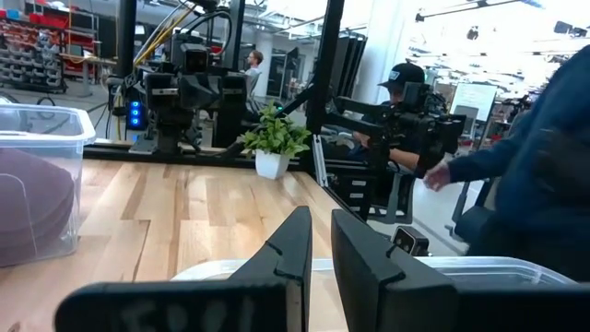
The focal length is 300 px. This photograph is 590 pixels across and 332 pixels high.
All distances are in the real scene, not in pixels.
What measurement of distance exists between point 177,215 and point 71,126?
187 millimetres

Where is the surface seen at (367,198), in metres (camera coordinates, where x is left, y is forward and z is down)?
(-0.198, 0.846, 0.085)

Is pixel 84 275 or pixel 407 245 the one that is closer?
pixel 84 275

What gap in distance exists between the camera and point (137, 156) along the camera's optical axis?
0.652 metres

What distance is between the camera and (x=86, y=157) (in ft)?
2.061

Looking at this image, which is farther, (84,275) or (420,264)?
(84,275)

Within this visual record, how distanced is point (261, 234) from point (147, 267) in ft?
0.498

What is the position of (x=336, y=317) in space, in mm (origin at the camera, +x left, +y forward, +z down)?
(-39, 302, 152)

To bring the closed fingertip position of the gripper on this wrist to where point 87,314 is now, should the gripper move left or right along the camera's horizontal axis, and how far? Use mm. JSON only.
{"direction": "left", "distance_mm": 36}

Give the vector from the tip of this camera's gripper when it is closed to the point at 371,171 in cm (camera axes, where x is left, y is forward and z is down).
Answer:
(-19.6, 71.9, -1.0)

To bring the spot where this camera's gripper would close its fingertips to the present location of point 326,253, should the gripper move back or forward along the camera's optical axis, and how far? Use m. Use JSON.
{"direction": "forward", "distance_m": 0.299}

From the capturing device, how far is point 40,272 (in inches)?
12.22

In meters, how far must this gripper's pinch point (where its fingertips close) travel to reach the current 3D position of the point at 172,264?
0.298

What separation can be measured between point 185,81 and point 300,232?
0.541 meters

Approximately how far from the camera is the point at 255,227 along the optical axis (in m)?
0.448

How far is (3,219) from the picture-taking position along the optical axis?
305 mm

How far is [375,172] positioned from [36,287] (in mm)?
727

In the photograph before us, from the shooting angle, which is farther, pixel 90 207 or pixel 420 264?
pixel 90 207

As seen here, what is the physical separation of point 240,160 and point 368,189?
1.216ft

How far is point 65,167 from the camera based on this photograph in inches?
12.54

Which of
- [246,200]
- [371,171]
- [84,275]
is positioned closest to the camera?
[84,275]

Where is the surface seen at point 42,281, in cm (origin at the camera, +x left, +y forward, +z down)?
(25.8, 29.9, 11.4)

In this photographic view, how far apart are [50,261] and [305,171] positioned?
1.696ft

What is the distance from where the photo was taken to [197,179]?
0.596m

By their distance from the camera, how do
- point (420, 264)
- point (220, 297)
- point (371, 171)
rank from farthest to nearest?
point (371, 171)
point (420, 264)
point (220, 297)

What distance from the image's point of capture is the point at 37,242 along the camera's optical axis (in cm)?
32.3

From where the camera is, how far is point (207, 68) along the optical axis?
1.889 feet
